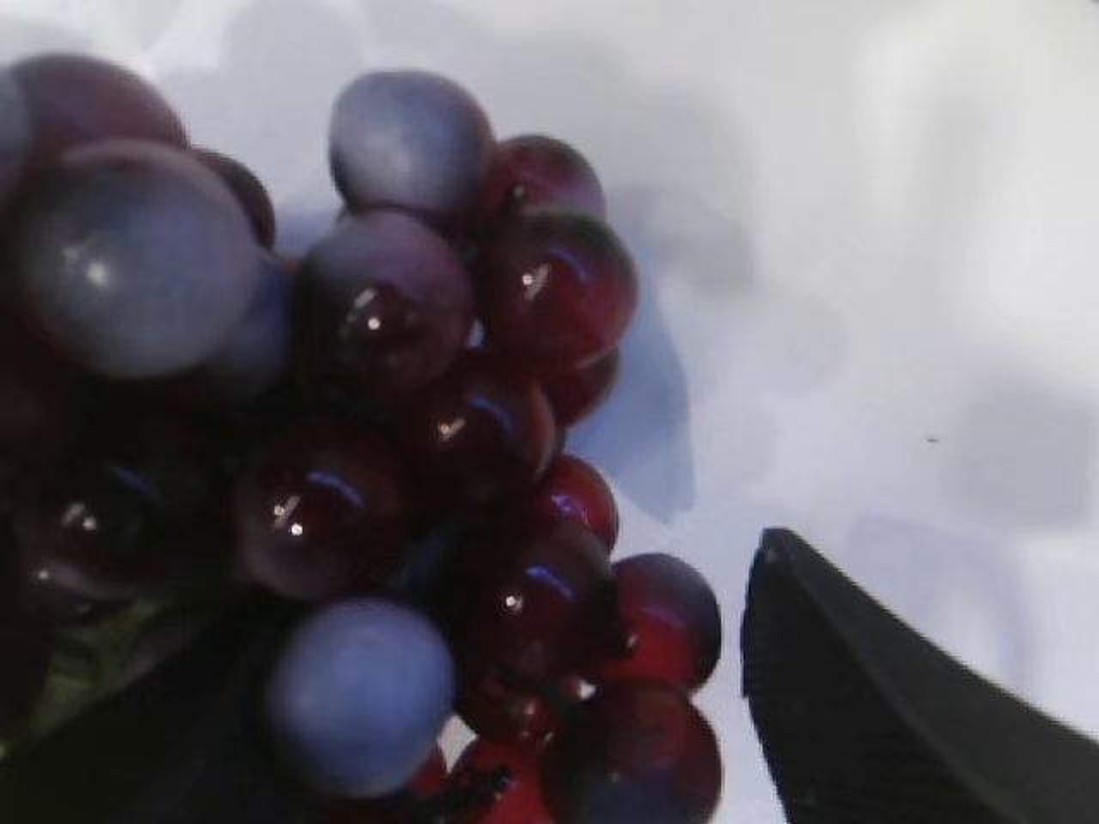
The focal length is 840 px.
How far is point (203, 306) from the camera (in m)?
0.079
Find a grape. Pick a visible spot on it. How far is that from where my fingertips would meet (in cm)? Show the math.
Where the fingertips would meet: at (544, 555), depth ≈ 12.1 cm
Grape: at (361, 690), depth ≈ 7.6 cm
Ahead = object depth - fingertip depth = 7.6 - 12.1 = -4.5 cm
Right of the fingertips ≈ -1.6 cm
Down from the fingertips ≈ 0.3 cm
Distance = sqrt(ahead^2 + right^2 + down^2) = sqrt((-4.5)^2 + (-1.6)^2 + 0.3^2) = 4.8 cm
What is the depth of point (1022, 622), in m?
0.147
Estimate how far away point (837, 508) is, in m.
0.142
